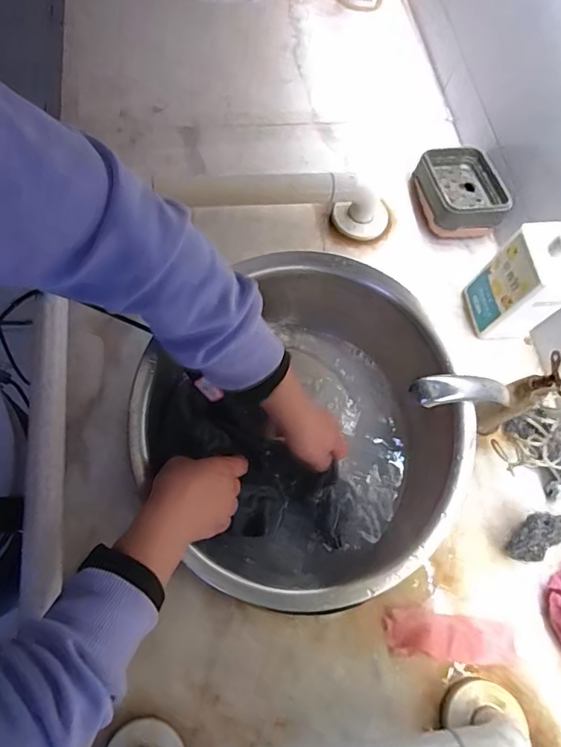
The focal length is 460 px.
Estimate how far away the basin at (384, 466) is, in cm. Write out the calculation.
Edges: (300, 251), (300, 614)
Actual span ≈ 38.7 cm
Span in the image = 614 - 251 = 363 px
Depth = focal length · actual span / span in the image = 460 · 38.7 / 363 = 49.0 cm
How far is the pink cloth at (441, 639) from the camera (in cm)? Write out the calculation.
Edges: (383, 624), (515, 650)
Actual span ≈ 13.2 cm
Span in the image = √((515 - 383)² + (650 - 624)²) = 135 px
Depth = focal length · actual span / span in the image = 460 · 13.2 / 135 = 45.0 cm
